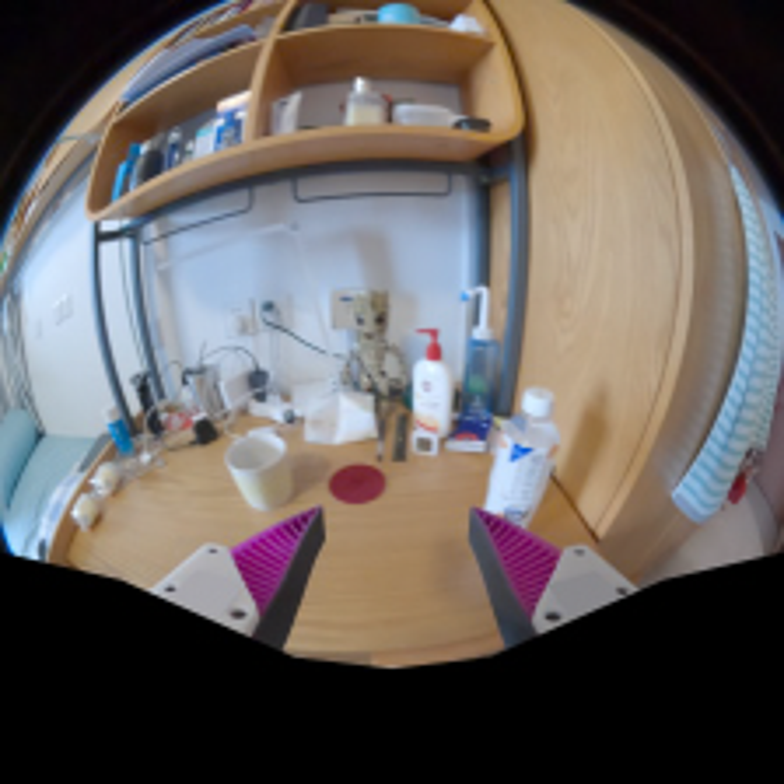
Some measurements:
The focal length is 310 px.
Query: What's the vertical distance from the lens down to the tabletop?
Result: 33.0 cm
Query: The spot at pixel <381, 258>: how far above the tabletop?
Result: 29.9 cm
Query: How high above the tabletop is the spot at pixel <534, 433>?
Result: 17.5 cm
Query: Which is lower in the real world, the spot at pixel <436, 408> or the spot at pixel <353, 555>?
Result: the spot at pixel <353, 555>
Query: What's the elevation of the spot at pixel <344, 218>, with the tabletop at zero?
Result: 39.5 cm
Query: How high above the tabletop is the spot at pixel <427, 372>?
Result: 12.5 cm
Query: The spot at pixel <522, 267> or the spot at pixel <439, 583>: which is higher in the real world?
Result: the spot at pixel <522, 267>
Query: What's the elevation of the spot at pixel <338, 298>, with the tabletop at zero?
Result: 22.3 cm
